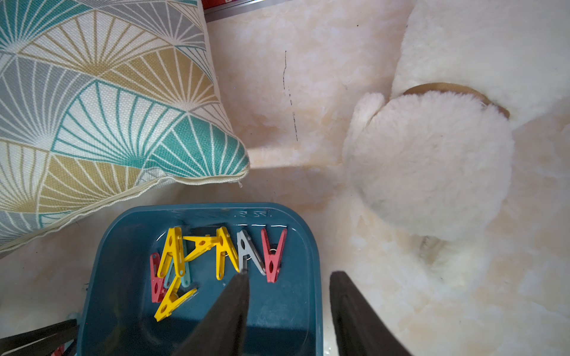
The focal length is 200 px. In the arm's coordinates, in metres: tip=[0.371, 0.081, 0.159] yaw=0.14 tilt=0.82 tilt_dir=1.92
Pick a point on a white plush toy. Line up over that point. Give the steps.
White plush toy: at (431, 160)
Where the gripper would land: (308, 271)
Offset right in the image ≈ 0.092 m
Offset up in the image ≈ 0.073 m
Image right, in the arm's axes = (cos(yaw), sin(yaw)) = (cos(0.14), sin(0.14)) = (0.990, 0.140)
Image up, in the arm's axes = (-sin(yaw), cos(yaw)) = (-0.140, 0.990)
Move = offset right × image right + offset up × image up = 0.092 × (0.990, 0.140) + 0.073 × (-0.140, 0.990) = (0.081, 0.085) m
Target = tip + move = (0.371, 0.081) + (0.081, 0.085) = (0.452, 0.166) m
Distance to move = √(0.081² + 0.085²) = 0.117 m
Already lined up (within 0.02 m)? 0.117 ≥ 0.02, so no
